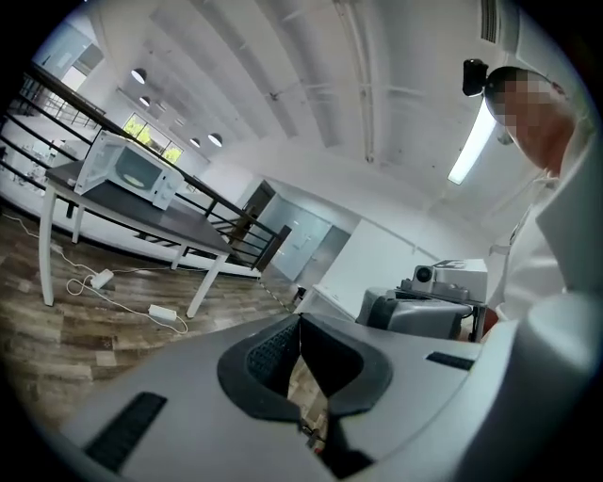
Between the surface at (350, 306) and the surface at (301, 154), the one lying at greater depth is the surface at (301, 154).
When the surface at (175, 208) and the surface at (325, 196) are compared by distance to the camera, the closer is the surface at (175, 208).
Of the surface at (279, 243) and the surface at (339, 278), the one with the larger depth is the surface at (279, 243).
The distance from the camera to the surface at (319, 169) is 3.29 m.
